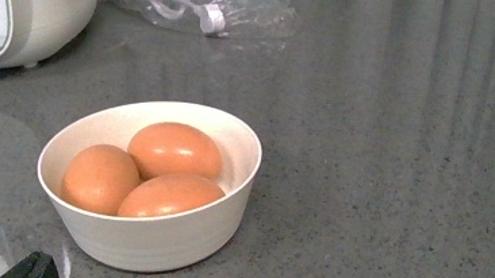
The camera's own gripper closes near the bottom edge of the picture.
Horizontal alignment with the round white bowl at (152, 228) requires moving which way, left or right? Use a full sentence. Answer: The round white bowl at (152, 228) is positioned to the gripper's left.
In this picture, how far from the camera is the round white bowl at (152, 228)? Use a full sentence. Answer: The round white bowl at (152, 228) is at a depth of 24.7 cm.
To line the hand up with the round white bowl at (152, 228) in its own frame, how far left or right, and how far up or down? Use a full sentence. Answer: The in-plane displacement from the gripper axis to the round white bowl at (152, 228) amounts to 4.1 cm to the left and 8.7 cm down.
